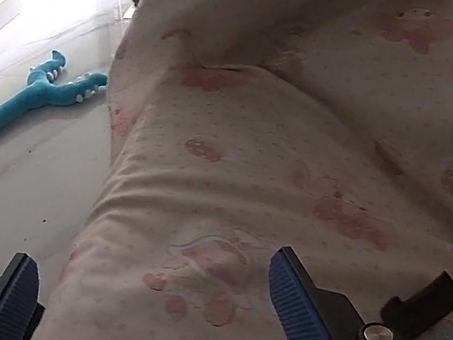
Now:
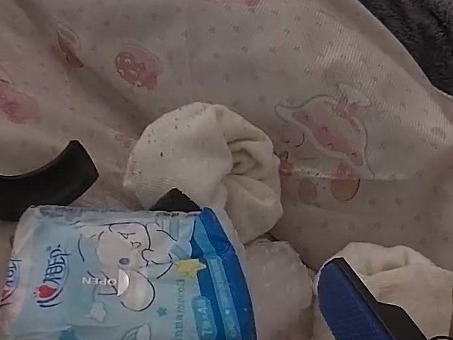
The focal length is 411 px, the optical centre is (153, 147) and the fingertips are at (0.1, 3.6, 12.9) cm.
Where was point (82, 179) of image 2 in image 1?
[450, 304]
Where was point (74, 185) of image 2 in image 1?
[444, 309]
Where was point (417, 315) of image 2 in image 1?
out of view
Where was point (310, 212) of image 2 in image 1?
out of view
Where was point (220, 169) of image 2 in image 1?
out of view
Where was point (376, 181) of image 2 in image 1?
out of view
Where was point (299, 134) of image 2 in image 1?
out of view
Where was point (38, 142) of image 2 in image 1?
[409, 271]
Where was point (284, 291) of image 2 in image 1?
out of view
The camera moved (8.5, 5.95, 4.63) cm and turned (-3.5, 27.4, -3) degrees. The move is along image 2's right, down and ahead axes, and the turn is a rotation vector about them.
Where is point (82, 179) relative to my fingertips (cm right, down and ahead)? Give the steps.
Match in image 1: (450, 304)
Lens distortion: too large to triangulate
Depth by eye ~ 16.0 cm
Right of the camera = (x - centre x) * depth / focal length = (82 - 153) * 16.0 / 411 = -2.8 cm
Down from the camera = (y - centre y) * depth / focal length = (179 - 147) * 16.0 / 411 = 1.2 cm
Offset = (right, down, depth) - fingertips = (-2.8, 1.2, 16.0) - (0.1, 3.6, 12.9) = (-2.9, -2.4, 3.1) cm
Between the fingers? no
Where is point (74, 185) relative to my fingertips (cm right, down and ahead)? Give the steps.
Match in image 1: (444, 309)
Lens distortion: too large to triangulate
Depth by eye ~ 15.8 cm
Right of the camera = (x - centre x) * depth / focal length = (74 - 153) * 15.8 / 411 = -3.0 cm
Down from the camera = (y - centre y) * depth / focal length = (185 - 147) * 15.8 / 411 = 1.5 cm
Offset = (right, down, depth) - fingertips = (-3.0, 1.5, 15.8) - (0.1, 3.6, 12.9) = (-3.1, -2.1, 2.9) cm
Between the fingers? no
